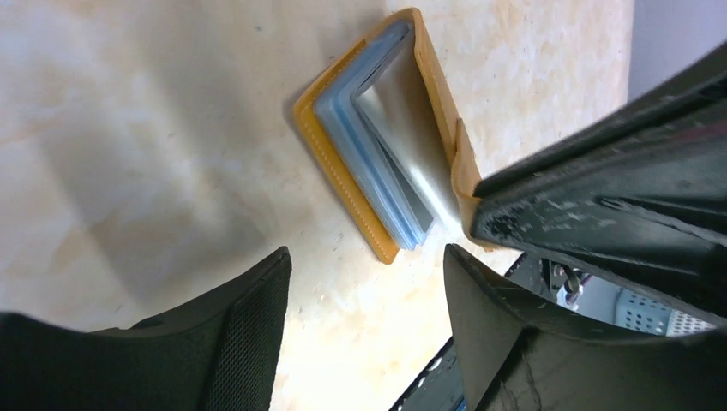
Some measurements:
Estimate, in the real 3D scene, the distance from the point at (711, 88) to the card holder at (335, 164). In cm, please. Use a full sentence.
The Euclidean distance from the point at (711, 88) to the card holder at (335, 164) measures 12.4 centimetres.
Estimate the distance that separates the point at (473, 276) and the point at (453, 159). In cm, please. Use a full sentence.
A straight line from the point at (473, 276) to the point at (453, 159) would be 5.5 centimetres long.
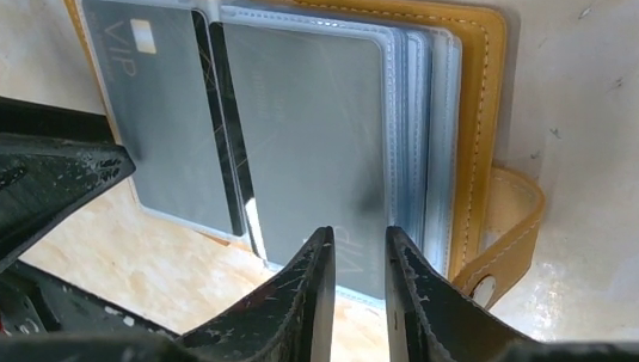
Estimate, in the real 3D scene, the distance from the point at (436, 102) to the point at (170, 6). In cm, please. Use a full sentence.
The Euclidean distance from the point at (436, 102) to the point at (170, 6) measures 8.7 centimetres.
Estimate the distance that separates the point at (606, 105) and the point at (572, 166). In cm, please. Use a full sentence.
A straight line from the point at (606, 105) to the point at (572, 166) would be 1.8 centimetres long.
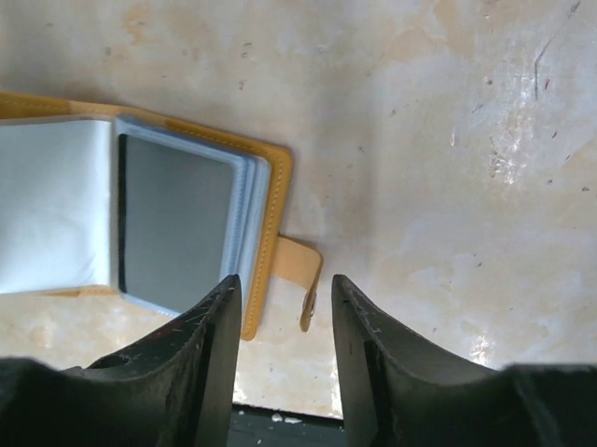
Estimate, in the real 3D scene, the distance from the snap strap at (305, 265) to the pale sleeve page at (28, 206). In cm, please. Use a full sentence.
The Euclidean distance from the snap strap at (305, 265) to the pale sleeve page at (28, 206) measures 12.7 centimetres.
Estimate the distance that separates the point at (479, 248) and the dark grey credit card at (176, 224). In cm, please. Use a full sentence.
A straight line from the point at (479, 248) to the dark grey credit card at (176, 224) would be 13.3 centimetres long.
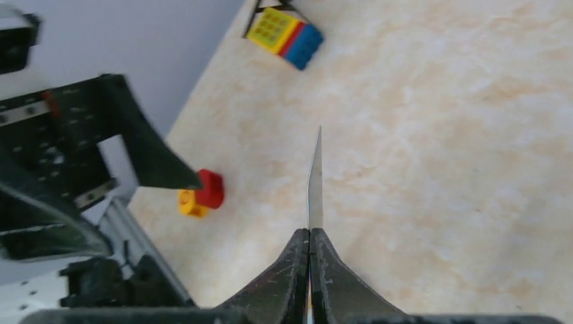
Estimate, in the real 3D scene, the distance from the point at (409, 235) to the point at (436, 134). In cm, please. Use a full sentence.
The Euclidean distance from the point at (409, 235) to the point at (436, 134) measures 12.2 centimetres.
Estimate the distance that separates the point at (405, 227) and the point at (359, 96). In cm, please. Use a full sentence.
A straight line from the point at (405, 227) to the point at (359, 96) would be 19.9 centimetres long.
